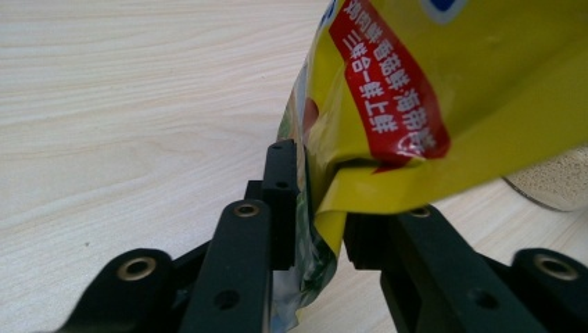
Distance between the point at (282, 254) and the point at (93, 14) please
Give it in metres. Approx. 0.275 m
Tell me if the point at (303, 236) is farther away than the point at (149, 237). Write 1 for yes and 0 for no. 0
Would you say the point at (93, 14) or the point at (282, 254) is farther from the camera? The point at (93, 14)
Which is closer: the point at (416, 200), the point at (53, 244)? The point at (416, 200)
